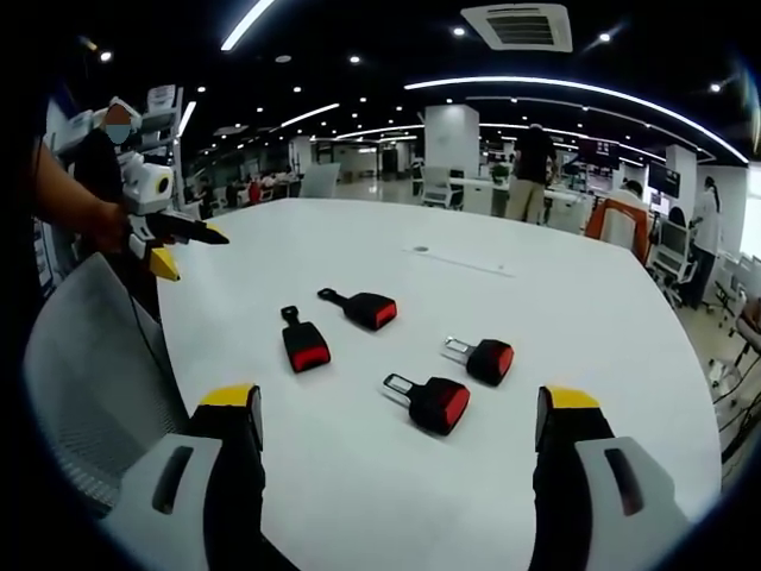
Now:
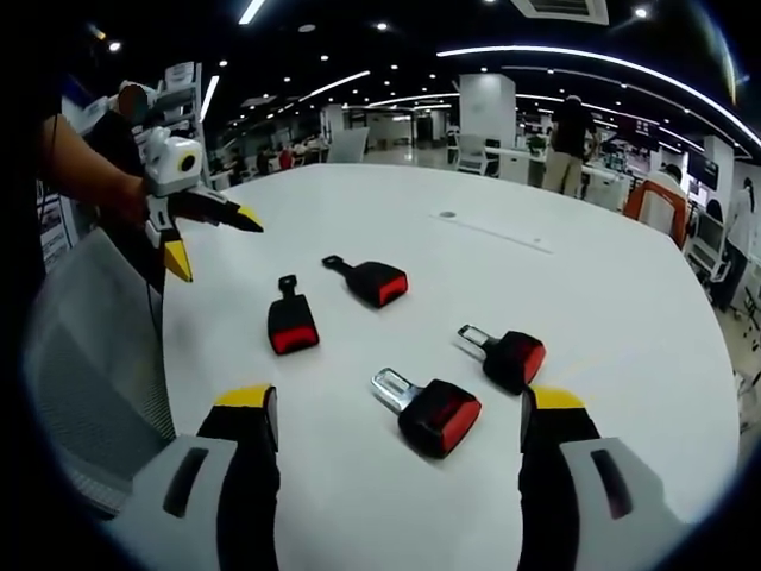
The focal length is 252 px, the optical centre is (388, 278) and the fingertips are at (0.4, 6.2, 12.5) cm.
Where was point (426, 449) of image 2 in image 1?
[433, 428]
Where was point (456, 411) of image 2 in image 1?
[452, 396]
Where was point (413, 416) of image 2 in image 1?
[421, 404]
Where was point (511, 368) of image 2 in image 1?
[489, 366]
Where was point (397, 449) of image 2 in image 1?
[408, 431]
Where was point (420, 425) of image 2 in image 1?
[427, 409]
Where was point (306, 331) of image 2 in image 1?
[320, 350]
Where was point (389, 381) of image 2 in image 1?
[395, 383]
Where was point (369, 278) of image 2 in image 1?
[364, 307]
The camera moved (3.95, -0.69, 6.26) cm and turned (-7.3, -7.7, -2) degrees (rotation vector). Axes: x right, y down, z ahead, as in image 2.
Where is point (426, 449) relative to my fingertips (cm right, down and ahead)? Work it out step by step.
Match in image 1: (433, 428)
Lens distortion: large, but it mostly cancels out here
Corrected for the turn = (433, 428) rotated by (7.3, 7.7, 2) degrees = (460, 393)
Shift in y = 393 - 449 = -56 px
Pixels from centre = 393 - 278 = 115 px
Depth = (focal length · move down - pixels from centre · move ahead) / shift = (252 · (-0.69) - 115 · 6.26) / (-56) = (-173.88 - 719.9) / (-56) = -893.78 / (-56) = 16.0 cm
Right of the camera ≈ 3.0 cm
Down from the camera ≈ 13.1 cm
Offset = (right, down, depth) - fingertips = (3.0, 13.1, 16.0) - (0.4, 6.2, 12.5) = (2.6, 6.9, 3.5) cm
Would the fingertips close on that exact spot? no
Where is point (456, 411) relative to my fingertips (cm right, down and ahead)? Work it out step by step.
Match in image 1: (452, 396)
Lens distortion: large, but it mostly cancels out here
Corrected for the turn = (452, 396) rotated by (7.3, 7.7, 2) degrees = (482, 366)
Shift in y = 366 - 411 = -45 px
Pixels from centre = 366 - 278 = 88 px
Depth = (focal length · move down - pixels from centre · move ahead) / shift = (252 · (-0.69) - 88 · 6.26) / (-45) = (-173.88 - 550.88) / (-45) = -724.76 / (-45) = 16.1 cm
Right of the camera ≈ 5.0 cm
Down from the camera ≈ 9.7 cm
Offset = (right, down, depth) - fingertips = (5.0, 9.7, 16.1) - (0.4, 6.2, 12.5) = (4.6, 3.5, 3.6) cm
Would the fingertips close on that exact spot? no
